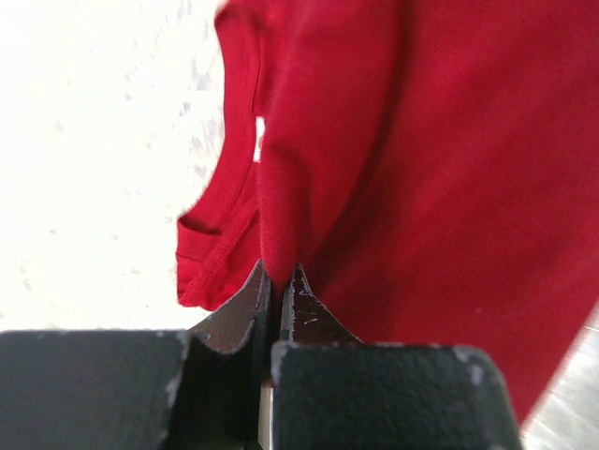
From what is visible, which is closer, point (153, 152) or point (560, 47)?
point (560, 47)

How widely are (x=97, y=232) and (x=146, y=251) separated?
50mm

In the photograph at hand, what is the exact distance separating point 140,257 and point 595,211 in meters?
0.28

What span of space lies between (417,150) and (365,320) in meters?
0.09

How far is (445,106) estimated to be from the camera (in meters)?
0.18

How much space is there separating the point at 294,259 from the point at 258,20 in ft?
0.56

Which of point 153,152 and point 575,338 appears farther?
point 153,152

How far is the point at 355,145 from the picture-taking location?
0.17 metres

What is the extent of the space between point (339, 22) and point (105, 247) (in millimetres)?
234

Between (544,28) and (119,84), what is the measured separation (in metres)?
0.28

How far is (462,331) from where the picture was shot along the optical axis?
7.20 inches

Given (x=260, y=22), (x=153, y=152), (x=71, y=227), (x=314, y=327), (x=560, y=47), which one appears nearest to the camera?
(x=314, y=327)

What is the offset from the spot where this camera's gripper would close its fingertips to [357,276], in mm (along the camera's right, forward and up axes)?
(36, 41, -7)

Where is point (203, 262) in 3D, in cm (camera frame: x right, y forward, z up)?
(-6.4, 24.7, -2.3)

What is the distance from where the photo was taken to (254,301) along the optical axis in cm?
10.0

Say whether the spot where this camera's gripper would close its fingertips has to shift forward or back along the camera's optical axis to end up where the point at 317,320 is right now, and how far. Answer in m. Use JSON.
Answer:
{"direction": "back", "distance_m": 0.062}

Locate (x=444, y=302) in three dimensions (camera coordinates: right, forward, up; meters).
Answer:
(0.074, 0.185, -0.038)

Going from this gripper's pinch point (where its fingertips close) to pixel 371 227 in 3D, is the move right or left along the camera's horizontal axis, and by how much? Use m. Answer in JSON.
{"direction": "right", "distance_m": 0.044}

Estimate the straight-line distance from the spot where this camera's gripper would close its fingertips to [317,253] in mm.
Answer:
33

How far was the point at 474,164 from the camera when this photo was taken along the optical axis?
0.595 ft

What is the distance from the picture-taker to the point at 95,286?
28.9 centimetres

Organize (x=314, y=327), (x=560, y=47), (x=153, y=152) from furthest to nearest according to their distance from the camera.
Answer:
1. (x=153, y=152)
2. (x=560, y=47)
3. (x=314, y=327)

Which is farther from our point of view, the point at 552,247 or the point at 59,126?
the point at 59,126

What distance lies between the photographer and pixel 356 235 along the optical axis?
0.19 metres

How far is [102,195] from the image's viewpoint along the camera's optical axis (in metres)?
0.29

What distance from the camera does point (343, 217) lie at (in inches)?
7.30

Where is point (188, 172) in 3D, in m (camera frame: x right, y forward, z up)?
(-0.077, 0.259, 0.038)
